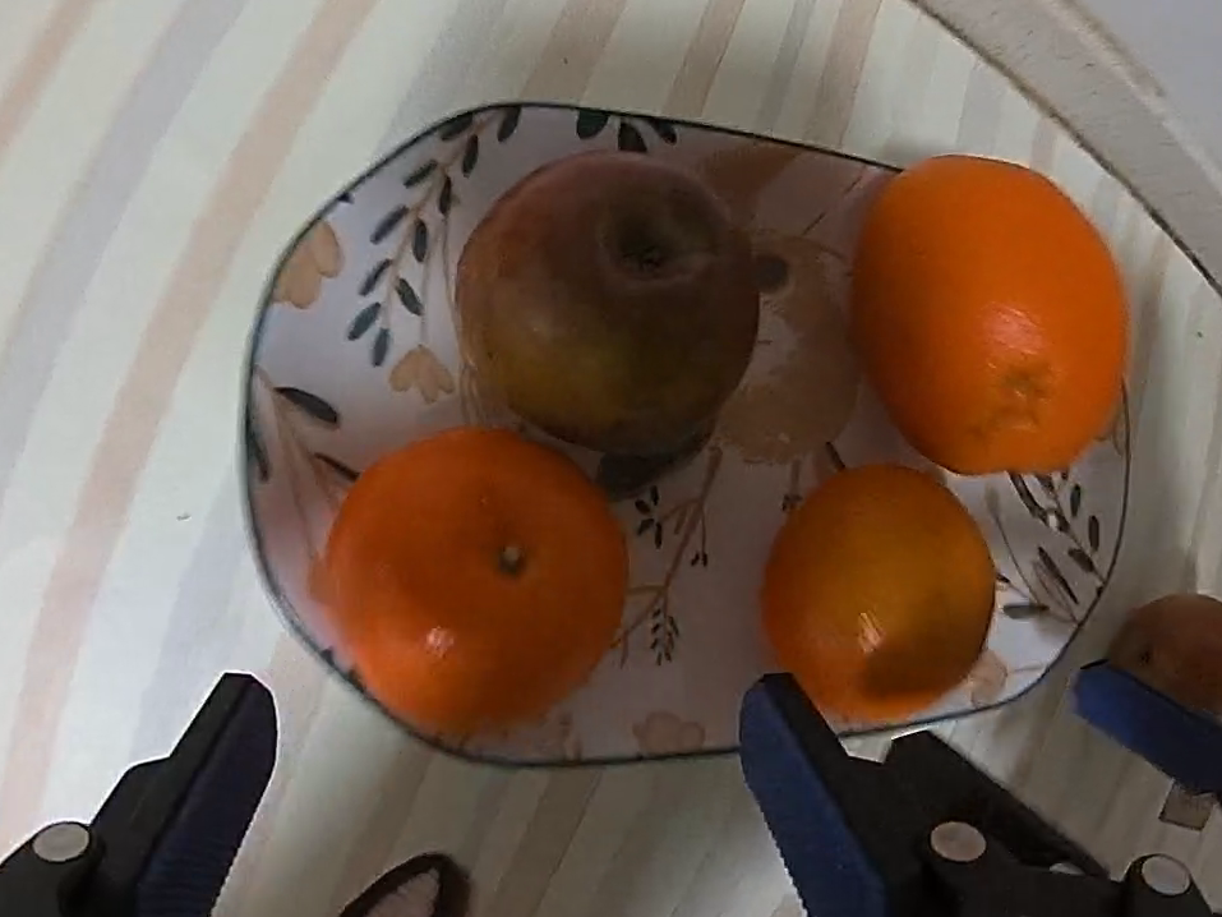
From the mandarin at (476, 568), how far is the large orange at (991, 313)?
12.5 cm
Ignore everything else; how wide is the brownish apple at (608, 294)?
6.1 cm
How wide does the hand have to open to take the mandarin at (476, 568)?
6.0 cm
distance from the plate at (295, 272) to the brownish apple at (608, 294)?
7.0 cm
